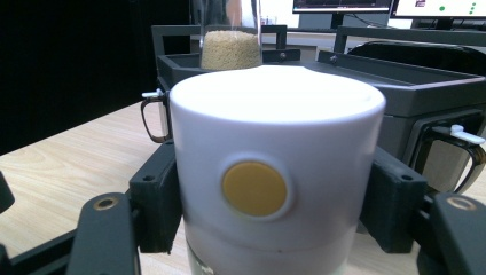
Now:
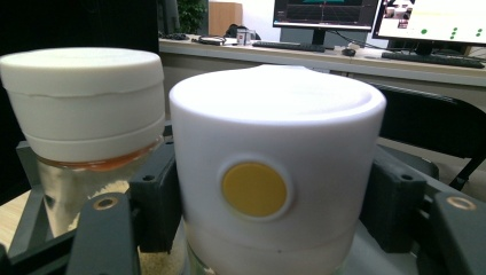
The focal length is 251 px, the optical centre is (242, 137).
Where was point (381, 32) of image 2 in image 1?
[398, 12]
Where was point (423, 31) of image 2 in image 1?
[441, 8]
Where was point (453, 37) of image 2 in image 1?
[472, 12]
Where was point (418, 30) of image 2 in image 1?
[436, 7]
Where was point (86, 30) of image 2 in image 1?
[126, 19]
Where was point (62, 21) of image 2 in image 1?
[107, 11]
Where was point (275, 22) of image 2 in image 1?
[295, 8]
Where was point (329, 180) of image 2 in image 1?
on the gripper
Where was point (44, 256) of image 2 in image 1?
on the gripper
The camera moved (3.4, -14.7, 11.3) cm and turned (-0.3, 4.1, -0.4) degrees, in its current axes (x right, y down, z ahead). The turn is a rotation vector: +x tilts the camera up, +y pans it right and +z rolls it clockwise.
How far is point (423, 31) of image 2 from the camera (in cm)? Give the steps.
Match in image 1: (441, 8)
Lens distortion: small
Without the rotation = (441, 8) rotated by (0.3, -4.1, 0.4) degrees = (415, 14)
Parallax in y = 14 - 31 = -17 px
Pixels from centre = 14 - 137 = -123 px
Depth = (focal length · move down - pixels from centre · move ahead) / parallax = (251 · (-14.7) - (-123) · 11.3) / (-17) = (-3689.7 - (-1389.9)) / (-17) = -2299.8 / (-17) = 135.3 cm
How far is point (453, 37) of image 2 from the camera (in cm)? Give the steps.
Match in image 1: (472, 12)
Lens distortion: small
Without the rotation = (472, 12) rotated by (0.3, -4.1, 0.4) degrees = (442, 19)
Parallax in y = 19 - 37 = -18 px
Pixels from centre = 19 - 137 = -118 px
Depth = (focal length · move down - pixels from centre · move ahead) / parallax = (251 · (-14.7) - (-118) · 11.3) / (-18) = (-3689.7 - (-1333.4)) / (-18) = -2356.3 / (-18) = 130.9 cm
